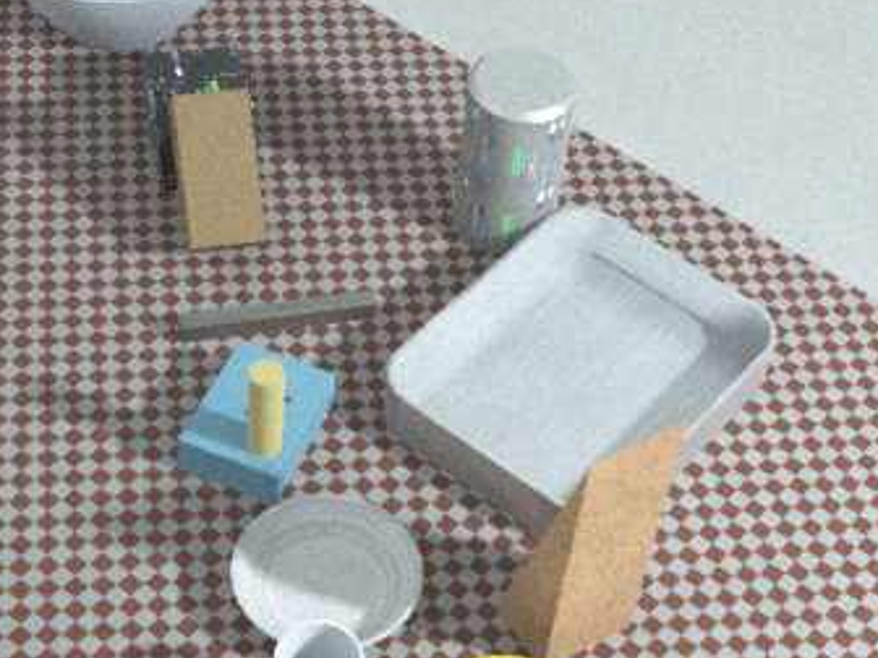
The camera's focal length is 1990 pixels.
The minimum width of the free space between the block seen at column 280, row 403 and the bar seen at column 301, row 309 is 26 millimeters.
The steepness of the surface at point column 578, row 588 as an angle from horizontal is 90 deg.
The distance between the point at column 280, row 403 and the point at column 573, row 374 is 206 millimeters.
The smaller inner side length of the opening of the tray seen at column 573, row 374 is 158 millimeters.
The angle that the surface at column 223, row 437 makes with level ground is 0 deg.
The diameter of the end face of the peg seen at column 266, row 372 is 19 millimeters.
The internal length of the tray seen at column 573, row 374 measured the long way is 196 millimeters.
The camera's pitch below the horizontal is 48 deg.
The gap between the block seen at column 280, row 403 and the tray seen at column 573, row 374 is 30 millimeters.
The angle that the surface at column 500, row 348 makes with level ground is 0 deg.
